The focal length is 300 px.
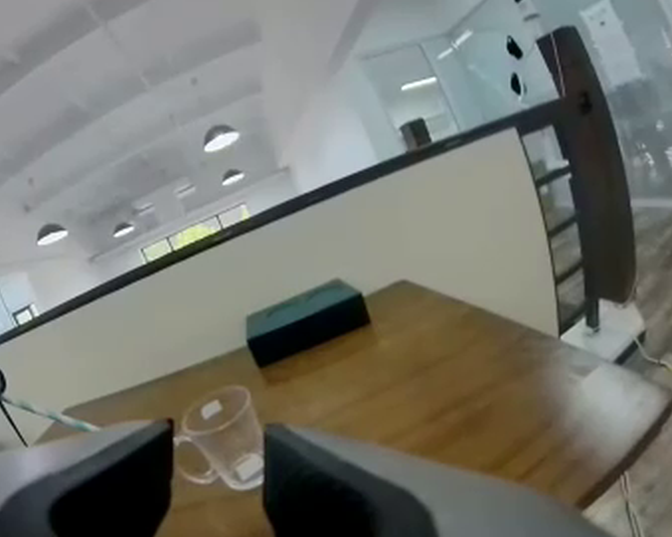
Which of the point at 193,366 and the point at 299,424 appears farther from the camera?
the point at 193,366

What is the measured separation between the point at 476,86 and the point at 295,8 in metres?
2.392

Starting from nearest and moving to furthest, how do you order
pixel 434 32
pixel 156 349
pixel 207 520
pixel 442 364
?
1. pixel 207 520
2. pixel 442 364
3. pixel 156 349
4. pixel 434 32

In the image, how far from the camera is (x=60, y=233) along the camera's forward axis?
3.136 m

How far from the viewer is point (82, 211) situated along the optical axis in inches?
177.52

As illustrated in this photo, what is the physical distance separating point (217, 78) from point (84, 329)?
4683 millimetres

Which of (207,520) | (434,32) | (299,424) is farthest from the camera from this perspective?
(434,32)

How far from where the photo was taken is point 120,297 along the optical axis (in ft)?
1.959

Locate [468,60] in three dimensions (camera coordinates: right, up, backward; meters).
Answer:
(1.824, 2.523, -3.489)

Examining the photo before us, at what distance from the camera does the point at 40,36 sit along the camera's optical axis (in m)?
1.533

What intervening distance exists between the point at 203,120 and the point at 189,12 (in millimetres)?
2101

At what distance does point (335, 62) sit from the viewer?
2685mm

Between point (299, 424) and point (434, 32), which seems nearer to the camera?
point (299, 424)

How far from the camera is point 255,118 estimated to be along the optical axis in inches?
211.28

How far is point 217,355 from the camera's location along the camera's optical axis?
2.235ft

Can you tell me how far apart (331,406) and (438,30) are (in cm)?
458.7

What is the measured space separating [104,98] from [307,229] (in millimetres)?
4147

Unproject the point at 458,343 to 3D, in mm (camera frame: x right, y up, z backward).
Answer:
(183, -106, -454)

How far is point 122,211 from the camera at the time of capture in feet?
17.150

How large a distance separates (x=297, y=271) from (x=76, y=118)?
4.369 metres

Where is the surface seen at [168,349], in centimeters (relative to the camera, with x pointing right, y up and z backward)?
(-40.4, -20.6, -64.5)

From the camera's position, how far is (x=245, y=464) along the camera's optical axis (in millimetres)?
278
